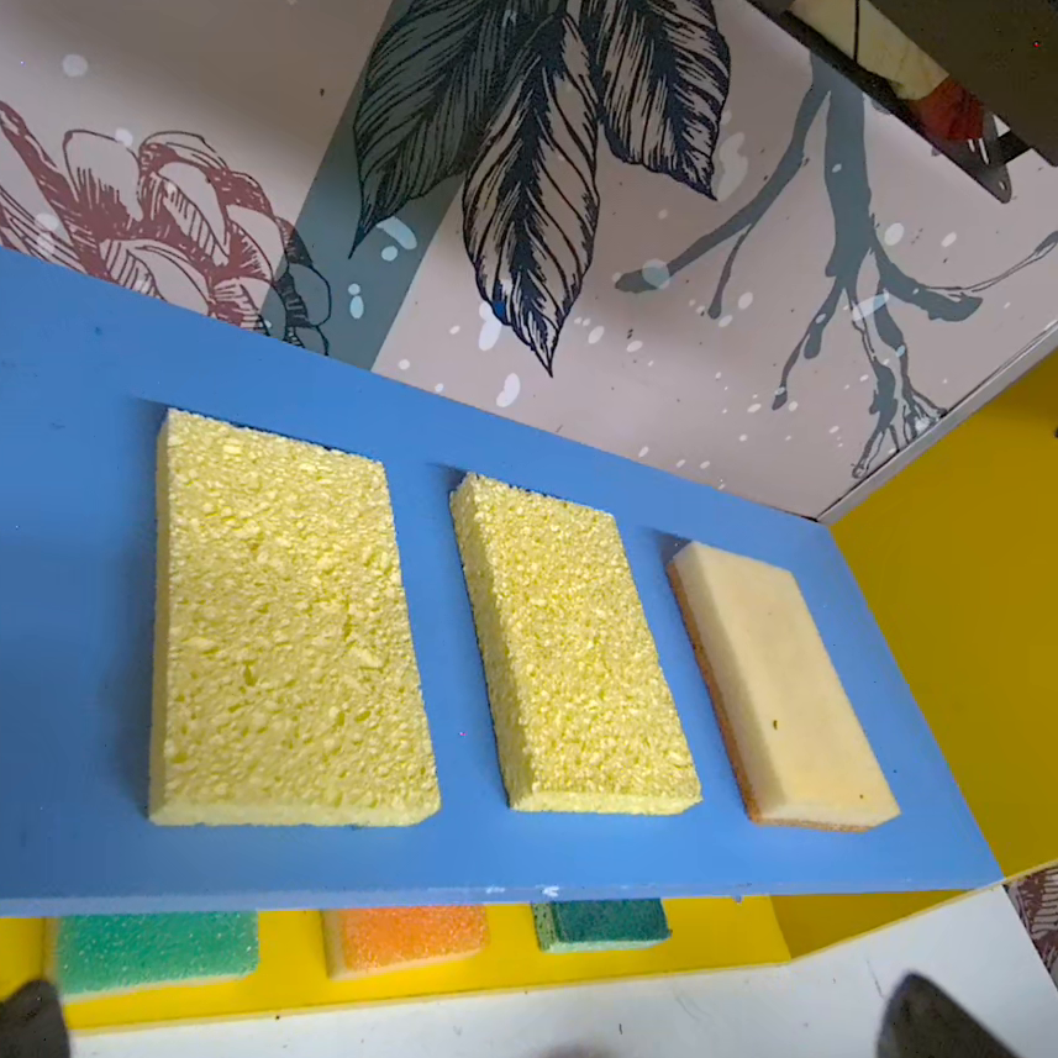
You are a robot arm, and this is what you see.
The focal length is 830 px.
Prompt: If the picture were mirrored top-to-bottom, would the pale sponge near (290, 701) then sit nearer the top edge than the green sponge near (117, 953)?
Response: no

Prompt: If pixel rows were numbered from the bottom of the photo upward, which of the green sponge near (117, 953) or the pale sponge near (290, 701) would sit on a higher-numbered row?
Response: the pale sponge

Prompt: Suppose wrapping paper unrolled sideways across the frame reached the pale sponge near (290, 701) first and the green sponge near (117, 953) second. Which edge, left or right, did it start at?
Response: right

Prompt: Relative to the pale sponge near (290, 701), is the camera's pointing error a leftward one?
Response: no

